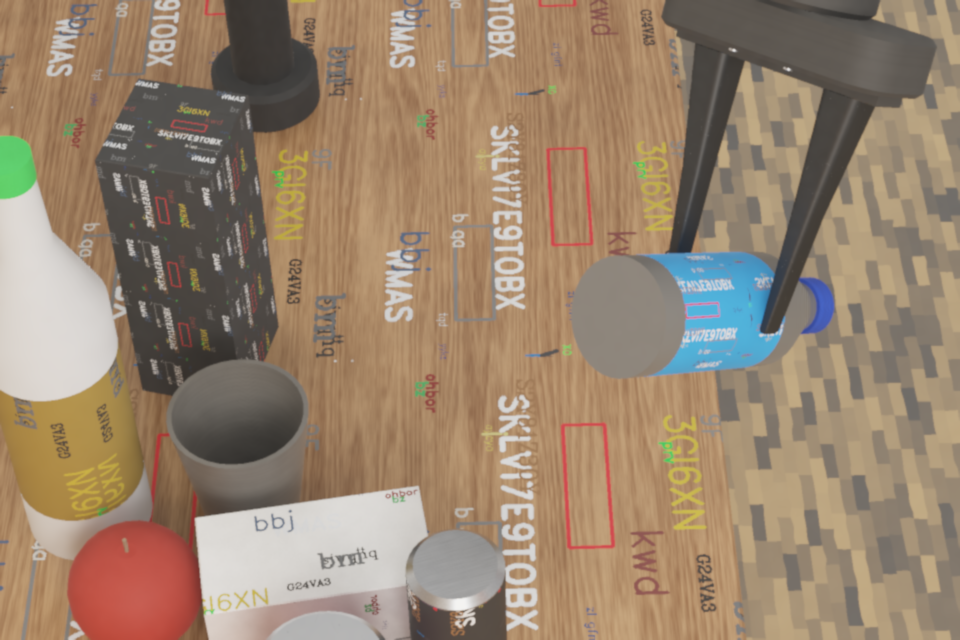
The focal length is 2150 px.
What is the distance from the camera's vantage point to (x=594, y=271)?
1.036m

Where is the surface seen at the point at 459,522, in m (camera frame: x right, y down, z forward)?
(-0.013, 0.124, 1.320)

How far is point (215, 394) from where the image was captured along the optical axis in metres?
1.302

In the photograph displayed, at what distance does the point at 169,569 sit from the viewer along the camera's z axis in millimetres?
1220

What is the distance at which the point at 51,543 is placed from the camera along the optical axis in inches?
51.19

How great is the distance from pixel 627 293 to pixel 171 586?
1.161 feet

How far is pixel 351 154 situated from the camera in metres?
1.544

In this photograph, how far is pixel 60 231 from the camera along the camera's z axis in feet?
4.912

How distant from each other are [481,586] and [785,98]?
162.1 cm

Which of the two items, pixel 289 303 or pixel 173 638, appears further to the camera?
pixel 289 303

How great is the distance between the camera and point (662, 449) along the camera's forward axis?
1.355m

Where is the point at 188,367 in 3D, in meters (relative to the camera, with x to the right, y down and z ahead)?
(-0.185, 0.030, 1.366)

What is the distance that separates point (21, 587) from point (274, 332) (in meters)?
0.245

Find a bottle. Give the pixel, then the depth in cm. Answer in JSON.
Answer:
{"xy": [688, 313], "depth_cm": 101.9}

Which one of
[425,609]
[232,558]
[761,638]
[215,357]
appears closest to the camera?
[425,609]

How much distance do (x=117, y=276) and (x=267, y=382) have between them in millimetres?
217

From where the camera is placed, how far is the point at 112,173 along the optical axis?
4.098 ft

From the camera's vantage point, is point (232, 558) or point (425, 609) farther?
point (232, 558)
